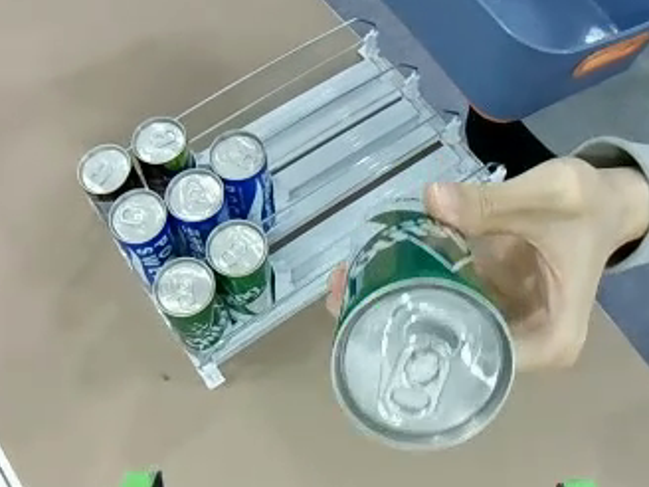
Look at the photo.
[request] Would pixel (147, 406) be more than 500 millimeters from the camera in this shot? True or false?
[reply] true
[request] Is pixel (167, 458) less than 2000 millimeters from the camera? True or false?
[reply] true
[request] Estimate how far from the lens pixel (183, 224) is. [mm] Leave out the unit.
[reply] 609
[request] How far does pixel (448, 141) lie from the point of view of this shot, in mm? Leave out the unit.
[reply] 783
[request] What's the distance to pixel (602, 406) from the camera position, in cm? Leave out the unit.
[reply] 67.5
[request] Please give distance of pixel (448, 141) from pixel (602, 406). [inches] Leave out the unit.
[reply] 13.1
